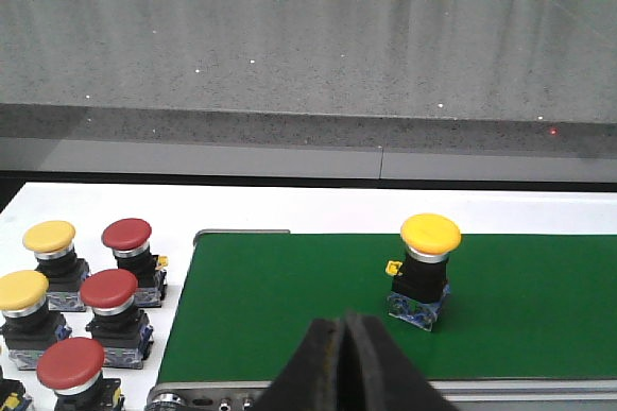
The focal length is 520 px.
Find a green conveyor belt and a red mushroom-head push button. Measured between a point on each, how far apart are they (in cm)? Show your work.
Green conveyor belt: at (553, 307), depth ≈ 38.0 cm
Red mushroom-head push button: at (69, 366), depth ≈ 31.6 cm
Difference in the image plane ≈ 31.9 cm
Depth difference = 38.0 - 31.6 = 6.4 cm
Distance = √(difference in the image plane² + depth difference²) = √(31.9² + 6.4²) = 32.5 cm
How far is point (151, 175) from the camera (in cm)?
61.8
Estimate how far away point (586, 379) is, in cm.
33.3
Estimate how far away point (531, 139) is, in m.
0.592
